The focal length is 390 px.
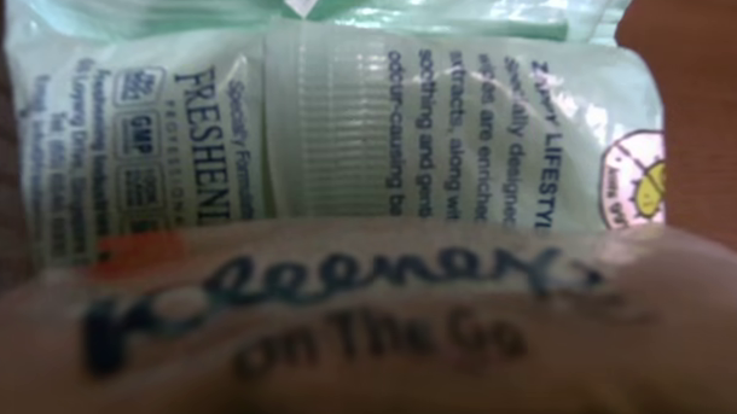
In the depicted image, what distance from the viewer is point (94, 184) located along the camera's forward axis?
0.114 metres

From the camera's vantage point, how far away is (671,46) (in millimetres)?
566

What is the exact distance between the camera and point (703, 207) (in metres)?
0.522

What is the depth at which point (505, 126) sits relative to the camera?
0.118 m

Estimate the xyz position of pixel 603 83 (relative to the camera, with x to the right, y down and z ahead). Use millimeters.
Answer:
(77, -40, 126)

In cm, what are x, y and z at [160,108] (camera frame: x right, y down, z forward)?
(-6.1, -2.9, 11.4)

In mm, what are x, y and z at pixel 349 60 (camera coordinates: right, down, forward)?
(-6, -44, 118)

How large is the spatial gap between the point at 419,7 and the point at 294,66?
5.0 cm

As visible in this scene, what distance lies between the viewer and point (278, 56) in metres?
0.117

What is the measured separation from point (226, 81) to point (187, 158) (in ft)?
0.084

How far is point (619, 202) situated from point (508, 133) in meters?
0.045

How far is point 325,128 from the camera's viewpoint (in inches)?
4.55

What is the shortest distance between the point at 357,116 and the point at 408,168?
22 mm

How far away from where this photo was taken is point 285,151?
4.60 inches

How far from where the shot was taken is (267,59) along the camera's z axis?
0.117 meters

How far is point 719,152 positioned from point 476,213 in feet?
2.059

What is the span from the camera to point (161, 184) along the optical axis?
0.382ft
